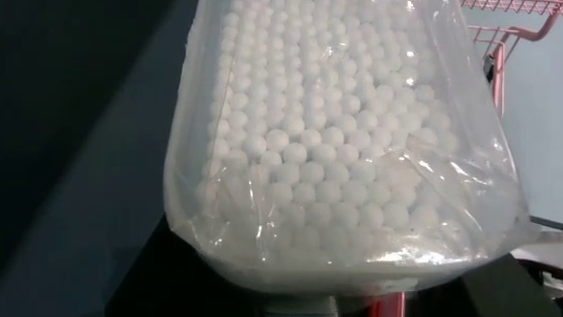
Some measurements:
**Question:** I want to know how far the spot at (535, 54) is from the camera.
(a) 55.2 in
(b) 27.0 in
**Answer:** a

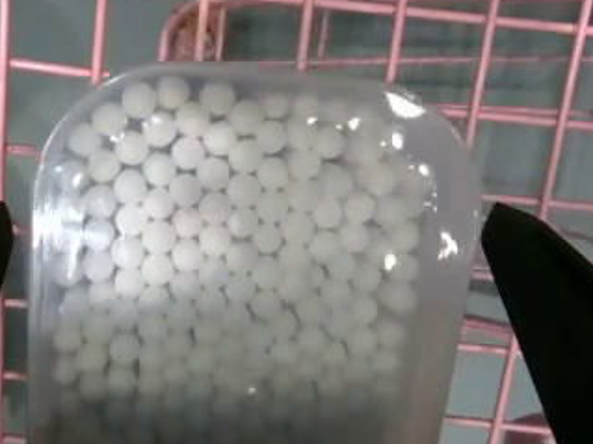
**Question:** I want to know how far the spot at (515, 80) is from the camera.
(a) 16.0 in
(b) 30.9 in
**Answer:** b

